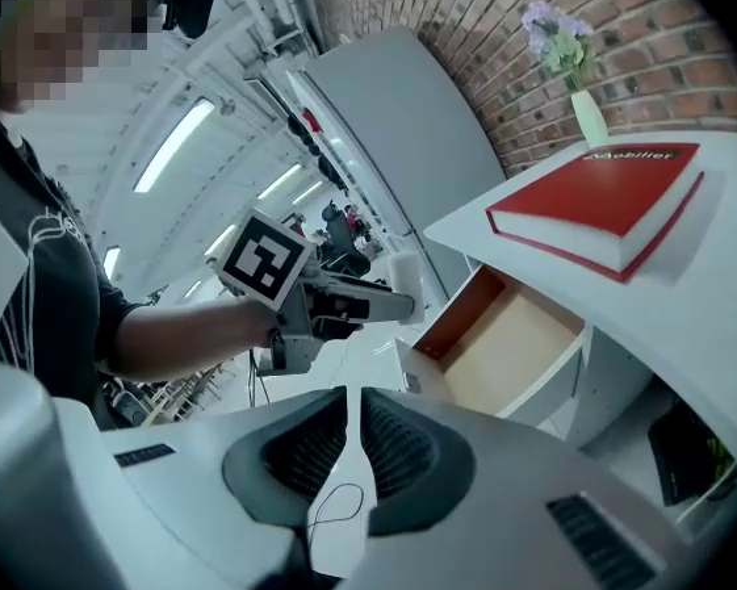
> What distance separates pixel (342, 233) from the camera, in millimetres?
About 2024 millimetres.
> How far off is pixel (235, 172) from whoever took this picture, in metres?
Its depth is about 2.65 metres.
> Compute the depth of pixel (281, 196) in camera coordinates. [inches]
Close to 149 inches.
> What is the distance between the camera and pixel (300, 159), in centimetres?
About 352 centimetres from the camera.
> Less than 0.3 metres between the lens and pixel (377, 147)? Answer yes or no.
No.
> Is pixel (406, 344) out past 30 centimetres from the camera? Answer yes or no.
Yes.
